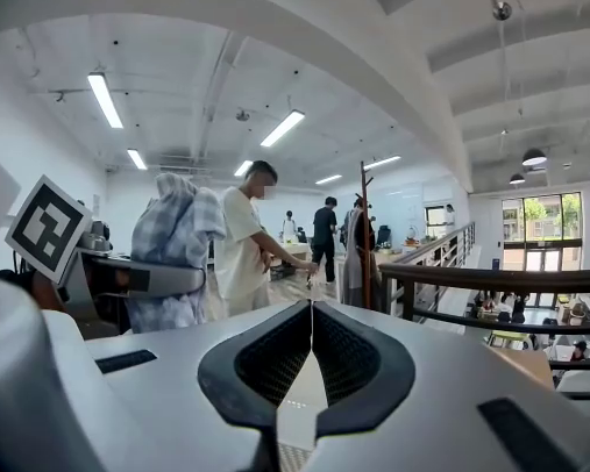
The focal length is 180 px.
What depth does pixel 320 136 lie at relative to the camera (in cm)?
380.2

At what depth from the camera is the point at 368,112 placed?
2.769m

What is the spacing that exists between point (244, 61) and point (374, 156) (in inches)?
163.55

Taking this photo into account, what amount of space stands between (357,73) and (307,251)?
371.5cm

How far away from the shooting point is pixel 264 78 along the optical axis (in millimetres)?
1961

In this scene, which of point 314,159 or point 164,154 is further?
point 314,159

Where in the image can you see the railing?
(520, 280)

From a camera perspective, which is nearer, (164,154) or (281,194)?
(164,154)

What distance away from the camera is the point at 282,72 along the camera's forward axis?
1.866 m

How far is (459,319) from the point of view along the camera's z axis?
54.9 centimetres

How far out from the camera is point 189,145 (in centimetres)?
349.3

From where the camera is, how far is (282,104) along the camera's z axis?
8.487 feet

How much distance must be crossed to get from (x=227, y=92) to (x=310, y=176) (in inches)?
148.77

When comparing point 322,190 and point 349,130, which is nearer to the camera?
point 349,130

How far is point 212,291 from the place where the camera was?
11.031 feet

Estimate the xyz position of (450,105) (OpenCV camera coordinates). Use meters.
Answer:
(3.140, -2.595, 2.135)

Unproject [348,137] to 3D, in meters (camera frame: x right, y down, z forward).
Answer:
(1.321, -2.460, 3.827)

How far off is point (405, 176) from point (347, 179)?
5.871 ft
